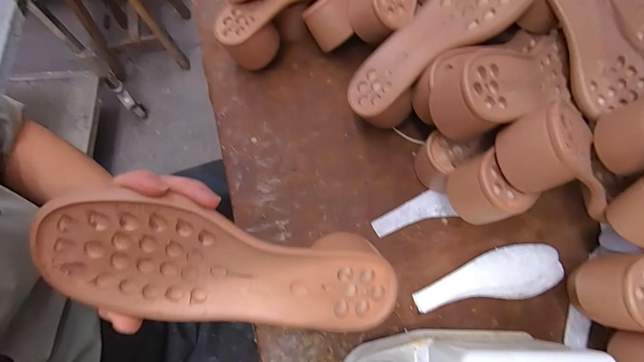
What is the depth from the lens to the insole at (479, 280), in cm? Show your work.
Edges: (412, 294), (564, 272)
True size across the line of sight ≈ 17.2 cm
Size in pixels = √((564 - 412)² + (294 - 272)²) = 154 px
Focal length ≈ 310 px
Distance = focal length × true size / size in pixels = 310 × 17.2 / 154 = 34.6 cm
